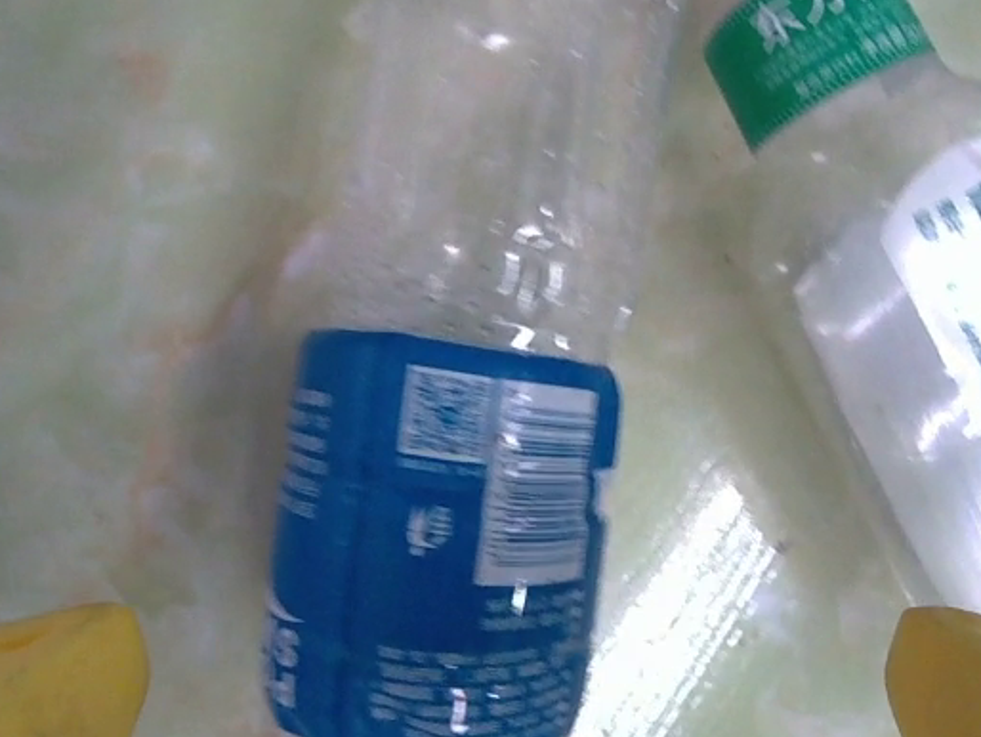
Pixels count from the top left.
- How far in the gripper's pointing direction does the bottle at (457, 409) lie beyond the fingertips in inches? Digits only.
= 1.1
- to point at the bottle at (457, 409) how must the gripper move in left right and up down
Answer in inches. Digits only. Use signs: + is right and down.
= [-0.4, -0.4]
